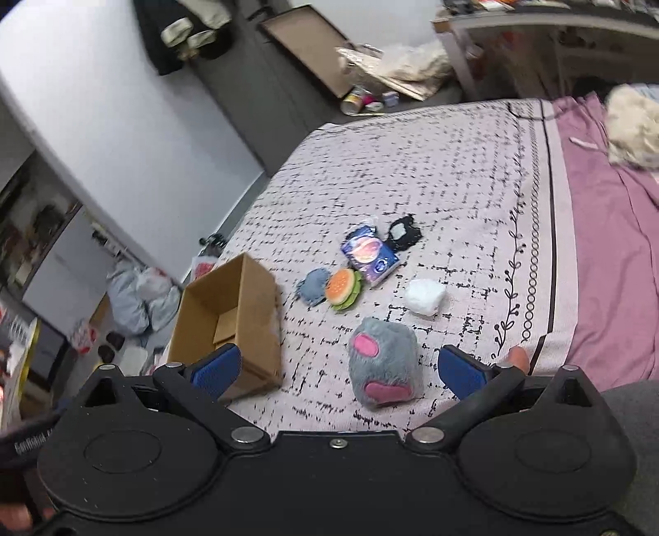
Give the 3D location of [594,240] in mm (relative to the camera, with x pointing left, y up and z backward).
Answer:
(-335, 41, -298)

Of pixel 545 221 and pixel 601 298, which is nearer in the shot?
pixel 601 298

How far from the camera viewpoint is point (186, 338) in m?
0.457

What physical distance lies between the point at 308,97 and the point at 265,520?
5.167 ft

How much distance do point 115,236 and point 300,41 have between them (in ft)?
4.274

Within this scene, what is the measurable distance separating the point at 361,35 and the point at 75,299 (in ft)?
8.671

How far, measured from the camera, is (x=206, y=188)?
1.575 m

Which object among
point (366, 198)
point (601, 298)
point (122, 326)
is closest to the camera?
point (601, 298)

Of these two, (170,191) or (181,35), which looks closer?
(181,35)

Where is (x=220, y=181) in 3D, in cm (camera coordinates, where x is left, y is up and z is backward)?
(68.5, 52.9, -164.2)

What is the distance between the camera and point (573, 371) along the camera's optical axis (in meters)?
0.070

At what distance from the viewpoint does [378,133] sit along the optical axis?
69.9cm

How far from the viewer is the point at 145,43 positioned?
3.129 feet

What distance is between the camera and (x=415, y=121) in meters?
0.663

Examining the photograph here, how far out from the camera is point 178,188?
1427 mm

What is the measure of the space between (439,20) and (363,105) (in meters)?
0.469

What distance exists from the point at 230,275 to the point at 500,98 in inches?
37.69

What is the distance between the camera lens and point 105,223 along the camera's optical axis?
4.038ft

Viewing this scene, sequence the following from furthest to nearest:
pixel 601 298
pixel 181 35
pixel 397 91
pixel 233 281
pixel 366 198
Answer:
pixel 181 35 → pixel 397 91 → pixel 366 198 → pixel 233 281 → pixel 601 298

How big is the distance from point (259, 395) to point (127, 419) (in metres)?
0.382

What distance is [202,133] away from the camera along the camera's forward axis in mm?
1497

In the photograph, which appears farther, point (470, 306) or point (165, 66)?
point (165, 66)

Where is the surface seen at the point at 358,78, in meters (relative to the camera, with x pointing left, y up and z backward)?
(-0.068, 0.676, -0.925)
